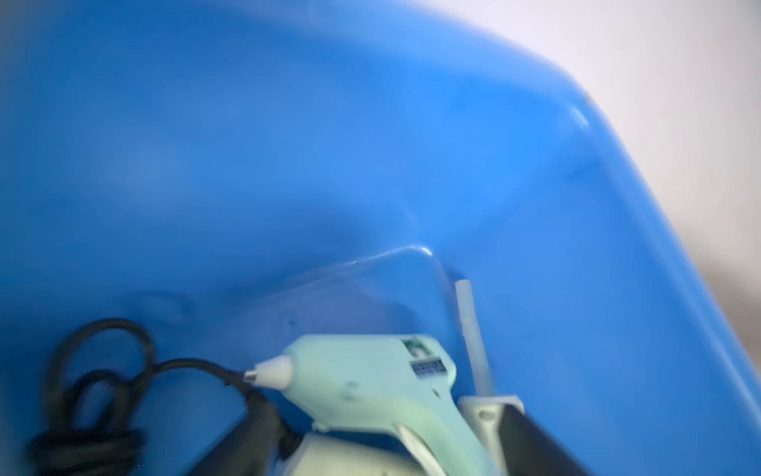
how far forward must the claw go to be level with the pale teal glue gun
1.0 cm more.
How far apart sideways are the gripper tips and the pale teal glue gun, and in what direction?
My estimate is 0.5 cm to the left.
